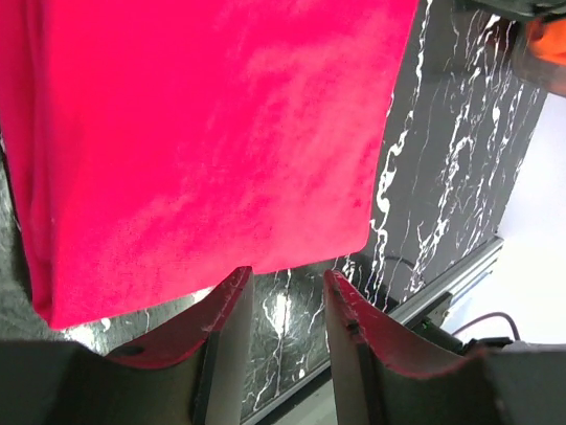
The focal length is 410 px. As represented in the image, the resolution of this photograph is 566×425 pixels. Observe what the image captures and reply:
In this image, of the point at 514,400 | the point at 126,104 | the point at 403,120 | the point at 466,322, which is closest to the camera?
the point at 514,400

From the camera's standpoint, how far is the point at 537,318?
776mm

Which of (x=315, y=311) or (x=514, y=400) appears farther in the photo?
(x=315, y=311)

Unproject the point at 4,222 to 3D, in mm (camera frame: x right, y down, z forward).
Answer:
(-116, 4, 172)

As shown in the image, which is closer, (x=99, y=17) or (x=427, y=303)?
(x=99, y=17)

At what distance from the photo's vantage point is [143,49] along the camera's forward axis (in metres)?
0.16

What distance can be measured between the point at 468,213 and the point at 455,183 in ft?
0.31

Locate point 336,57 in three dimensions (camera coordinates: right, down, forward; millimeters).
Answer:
(30, -86, 227)

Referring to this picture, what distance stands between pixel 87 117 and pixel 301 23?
0.367 feet

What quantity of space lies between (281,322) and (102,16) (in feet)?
0.88

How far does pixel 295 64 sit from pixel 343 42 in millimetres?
37

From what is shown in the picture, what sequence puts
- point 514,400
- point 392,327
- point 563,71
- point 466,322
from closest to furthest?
point 514,400
point 392,327
point 563,71
point 466,322

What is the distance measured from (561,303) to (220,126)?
794 mm

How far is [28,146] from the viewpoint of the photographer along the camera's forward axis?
157mm

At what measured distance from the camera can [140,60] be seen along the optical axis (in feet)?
0.52

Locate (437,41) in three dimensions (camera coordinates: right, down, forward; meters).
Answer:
(0.129, -0.142, 0.338)

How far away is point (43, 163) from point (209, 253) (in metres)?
0.09

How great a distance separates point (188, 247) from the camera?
21.2 centimetres

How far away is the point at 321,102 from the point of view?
0.23m

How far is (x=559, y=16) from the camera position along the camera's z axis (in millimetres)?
259

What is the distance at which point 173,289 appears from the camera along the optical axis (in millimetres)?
217

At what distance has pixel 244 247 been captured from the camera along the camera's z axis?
23.7 cm
